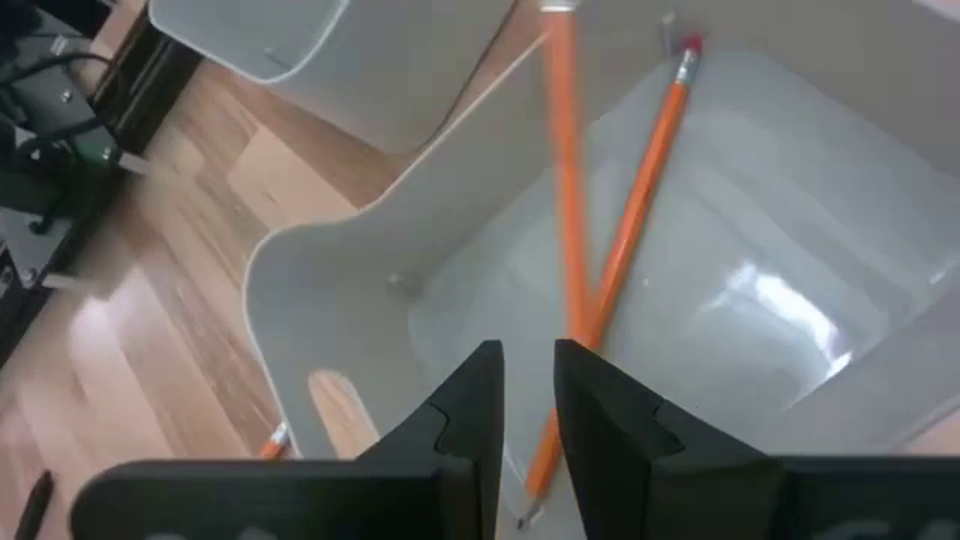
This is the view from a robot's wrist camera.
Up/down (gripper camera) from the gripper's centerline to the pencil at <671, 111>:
Up.
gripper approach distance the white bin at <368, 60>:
4.2 inches.
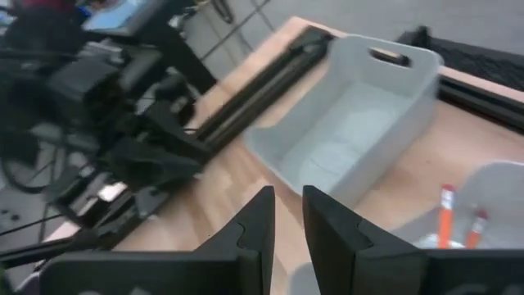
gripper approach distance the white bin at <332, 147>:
9.4 inches.
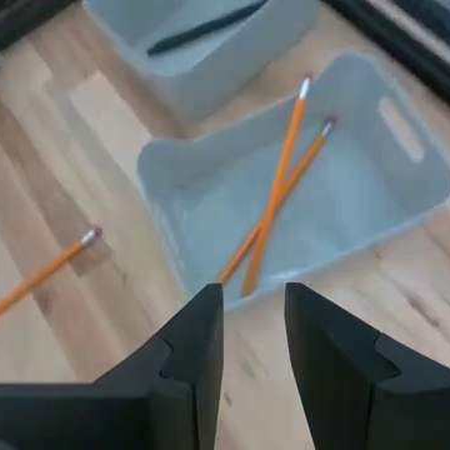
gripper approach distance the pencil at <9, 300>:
8.7 inches.
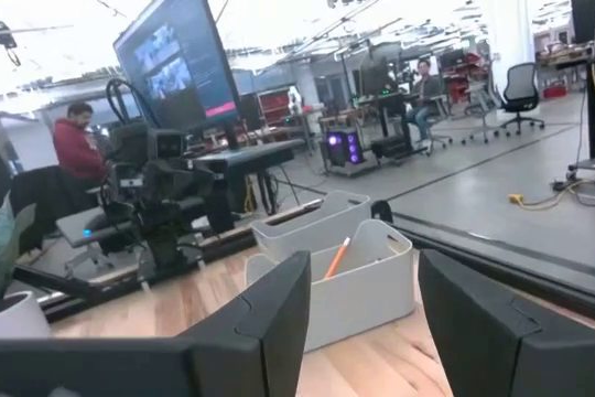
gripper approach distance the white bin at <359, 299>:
9.2 inches.
